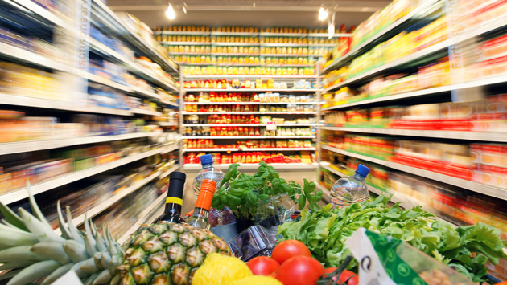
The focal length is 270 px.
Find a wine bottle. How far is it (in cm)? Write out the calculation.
Location: (174, 198)
Edge pixels: (170, 221), (179, 172)
Span in pixels = sqrt((179 - 170)**2 + (221 - 172)**2) = 50 px
True span ~ 8.9 cm
Distance = focal length * true span / span in pixels = 270 * 8.9 / 50 = 48.1 cm
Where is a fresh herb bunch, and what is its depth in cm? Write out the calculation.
Location: (261, 191)
Edge pixels: (216, 193), (322, 192)
Span in pixels = sqrt((322 - 216)**2 + (193 - 192)**2) = 106 px
True span ~ 21.9 cm
Distance = focal length * true span / span in pixels = 270 * 21.9 / 106 = 55.8 cm
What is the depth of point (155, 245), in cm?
31.9
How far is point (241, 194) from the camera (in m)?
0.522
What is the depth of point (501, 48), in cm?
69.5
